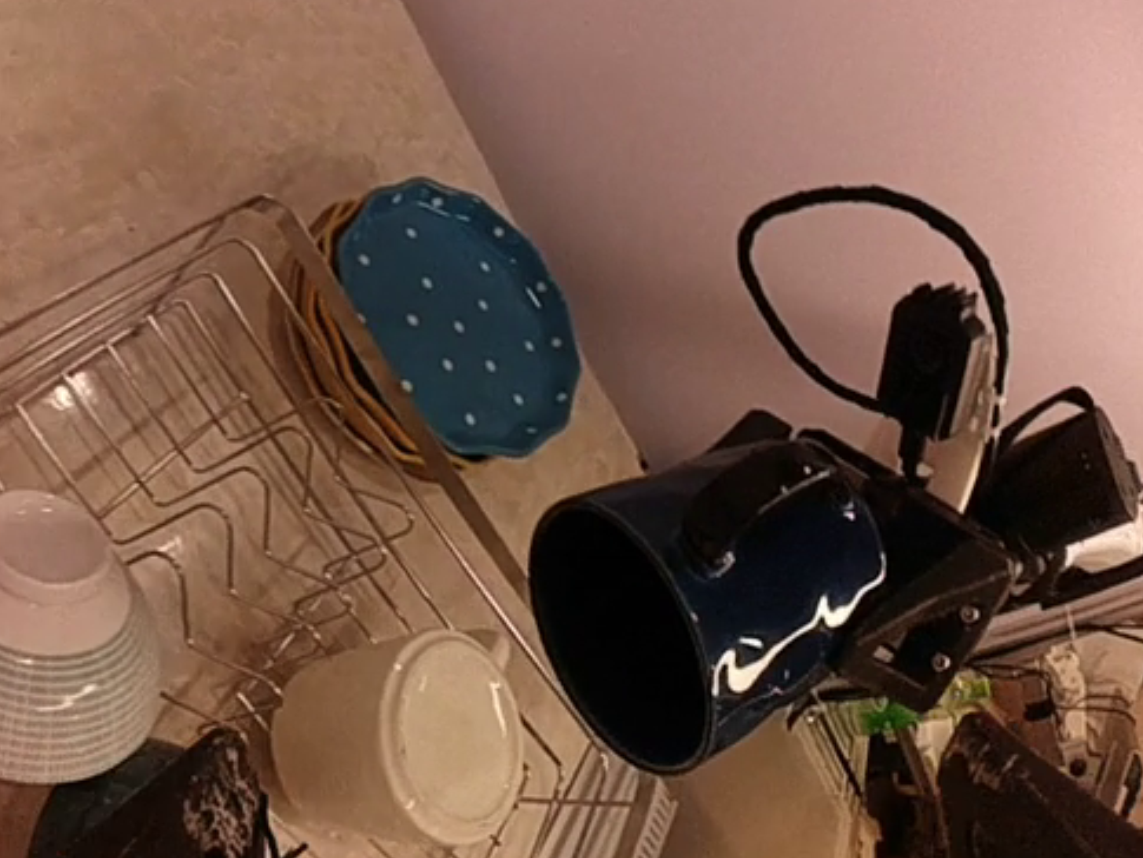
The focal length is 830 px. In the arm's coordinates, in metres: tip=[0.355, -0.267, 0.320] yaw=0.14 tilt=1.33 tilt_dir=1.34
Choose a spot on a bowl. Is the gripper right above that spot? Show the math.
Bowl: at (15, 649)
Spot straight below the gripper: (16, 786)
Gap right in the picture ≈ -0.016 m
Gap up in the picture ≈ 0.039 m
Picture right, in the arm's axes = (cos(yaw), sin(yaw)) = (cos(0.14), sin(0.14)) = (0.990, 0.140)
Picture up, in the arm's axes = (-sin(yaw), cos(yaw)) = (-0.140, 0.990)
Move = gap right × picture right + gap up × picture up = -0.016 × (0.990, 0.140) + 0.039 × (-0.140, 0.990) = (-0.021, 0.036) m
New position = tip + move = (0.355, -0.267) + (-0.021, 0.036) = (0.334, -0.231) m
Length of the move = √((-0.021)² + 0.036²) = 0.042 m
Lined up (within 0.02 m)? 0.042 ≥ 0.02, so no
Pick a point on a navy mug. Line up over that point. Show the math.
Navy mug: at (696, 585)
Spot straight below the gripper: (16, 786)
Gap right in the picture ≈ 0.092 m
Gap up in the picture ≈ 0.065 m
Picture right, in the arm's axes = (cos(yaw), sin(yaw)) = (cos(0.14), sin(0.14)) = (0.990, 0.140)
Picture up, in the arm's axes = (-sin(yaw), cos(yaw)) = (-0.140, 0.990)
Move = gap right × picture right + gap up × picture up = 0.092 × (0.990, 0.140) + 0.065 × (-0.140, 0.990) = (0.082, 0.077) m
New position = tip + move = (0.355, -0.267) + (0.082, 0.077) = (0.437, -0.190) m
Length of the move = √(0.082² + 0.077²) = 0.112 m
Lined up before moving (within 0.02 m)? 0.112 ≥ 0.02, so no
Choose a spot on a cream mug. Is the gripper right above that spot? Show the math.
Cream mug: at (399, 731)
Spot straight below the gripper: (16, 786)
Gap right in the picture ≈ 0.147 m
Gap up in the picture ≈ 0.059 m
Picture right, in the arm's axes = (cos(yaw), sin(yaw)) = (cos(0.14), sin(0.14)) = (0.990, 0.140)
Picture up, in the arm's axes = (-sin(yaw), cos(yaw)) = (-0.140, 0.990)
Move = gap right × picture right + gap up × picture up = 0.147 × (0.990, 0.140) + 0.059 × (-0.140, 0.990) = (0.137, 0.079) m
New position = tip + move = (0.355, -0.267) + (0.137, 0.079) = (0.492, -0.188) m
Length of the move = √(0.137² + 0.079²) = 0.158 m
Lined up (within 0.02 m)? 0.158 ≥ 0.02, so no
